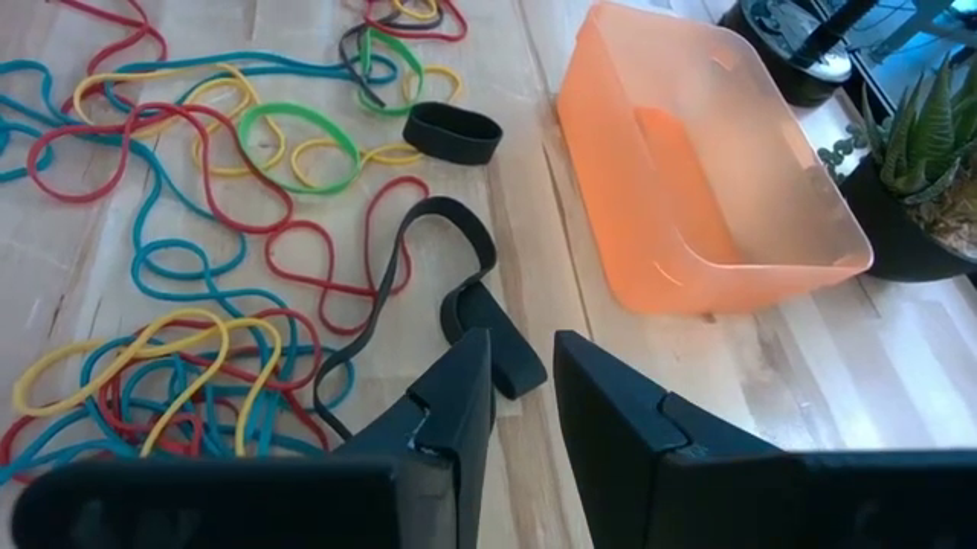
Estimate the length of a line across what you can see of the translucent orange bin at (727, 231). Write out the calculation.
Real size ≈ 13.8 cm
Opposite edges: (581, 188), (794, 118)
Apparent size = √((794 - 581)² + (188 - 118)²) = 224 px
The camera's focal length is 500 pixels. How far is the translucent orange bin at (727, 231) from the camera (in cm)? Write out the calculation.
Distance = focal length · real size / apparent size = 500 · 13.8 / 224 = 30.8 cm
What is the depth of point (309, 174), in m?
0.252
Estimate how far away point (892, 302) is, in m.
0.350
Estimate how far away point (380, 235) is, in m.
0.248
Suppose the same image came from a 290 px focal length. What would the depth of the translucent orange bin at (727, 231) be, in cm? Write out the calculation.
Distance = focal length · real size / apparent size = 290 · 13.8 / 224 = 17.9 cm
